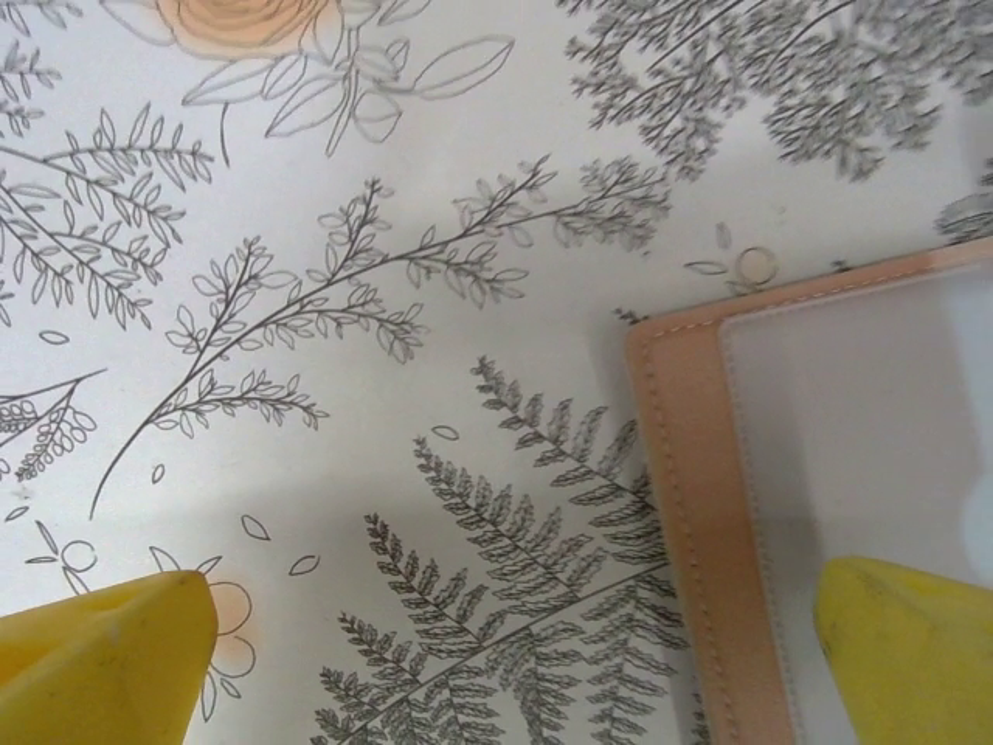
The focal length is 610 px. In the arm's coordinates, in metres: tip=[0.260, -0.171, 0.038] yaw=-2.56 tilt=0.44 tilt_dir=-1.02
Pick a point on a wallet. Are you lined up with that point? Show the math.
Wallet: at (815, 415)
Spot straight below the gripper: (511, 546)
Gap right in the picture ≈ 0.060 m
Gap up in the picture ≈ 0.024 m
Picture right, in the arm's axes = (cos(yaw), sin(yaw)) = (cos(-2.56), sin(-2.56)) = (-0.836, -0.549)
Picture up, in the arm's axes = (-sin(yaw), cos(yaw)) = (0.549, -0.836)
Move = gap right · picture right + gap up · picture up = 0.060 · (-0.836, -0.549) + 0.024 · (0.549, -0.836) = (-0.037, -0.053) m
Target = tip + move = (0.260, -0.171) + (-0.037, -0.053) = (0.223, -0.224) m
Length of the move = √((-0.037)² + (-0.053)²) = 0.065 m
Lined up (within 0.02 m)? 0.065 ≥ 0.02, so no
